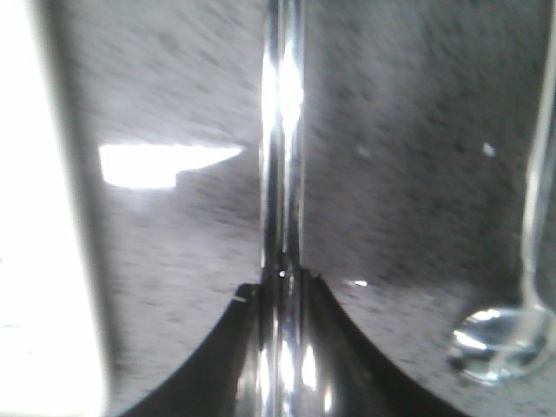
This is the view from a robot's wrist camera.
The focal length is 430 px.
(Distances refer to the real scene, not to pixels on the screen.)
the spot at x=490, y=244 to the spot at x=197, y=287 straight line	105 mm
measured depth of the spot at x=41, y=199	151 mm
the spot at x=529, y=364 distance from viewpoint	161 mm
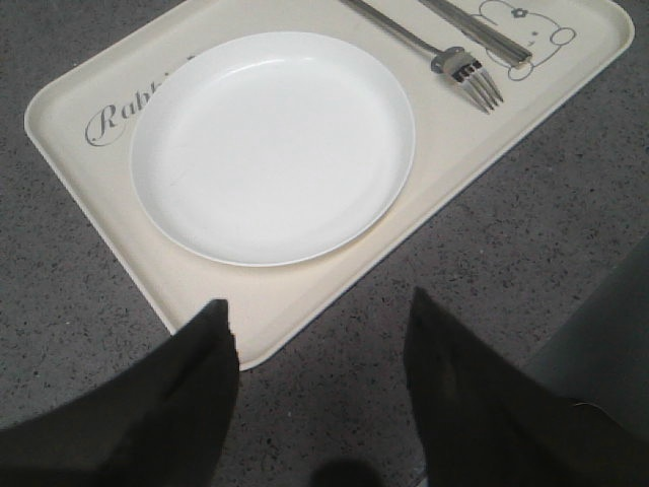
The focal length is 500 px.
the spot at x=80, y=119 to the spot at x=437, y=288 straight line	282 mm
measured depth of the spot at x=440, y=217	306 mm
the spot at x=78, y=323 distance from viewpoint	295 mm
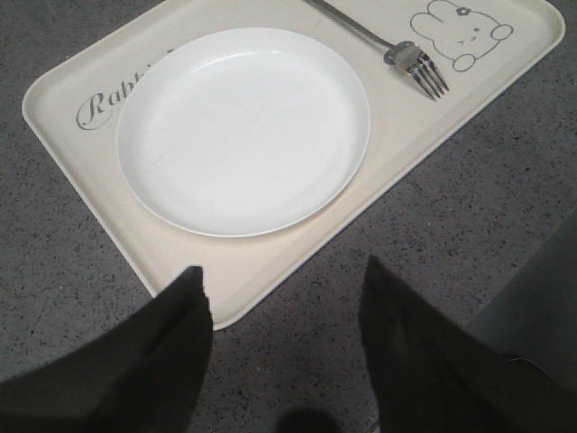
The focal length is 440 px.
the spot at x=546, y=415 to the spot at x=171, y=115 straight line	330 mm
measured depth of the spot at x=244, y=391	255 mm
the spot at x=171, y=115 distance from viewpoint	350 mm
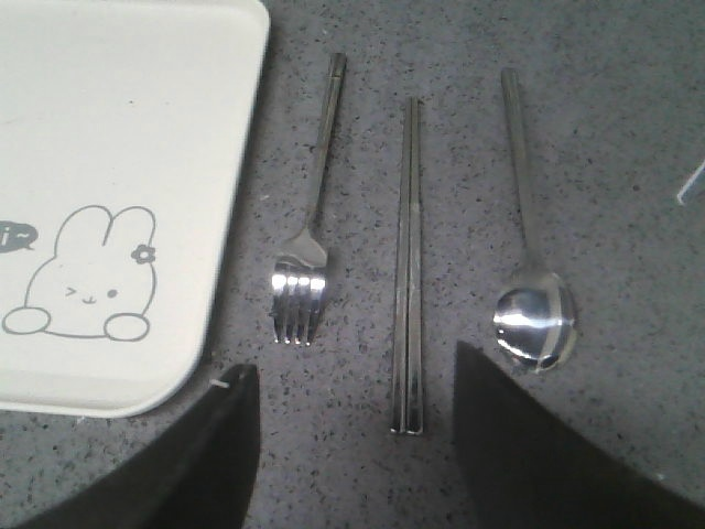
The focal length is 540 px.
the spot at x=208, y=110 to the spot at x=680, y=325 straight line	264 mm
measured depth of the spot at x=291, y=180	288 mm
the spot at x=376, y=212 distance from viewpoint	278 mm
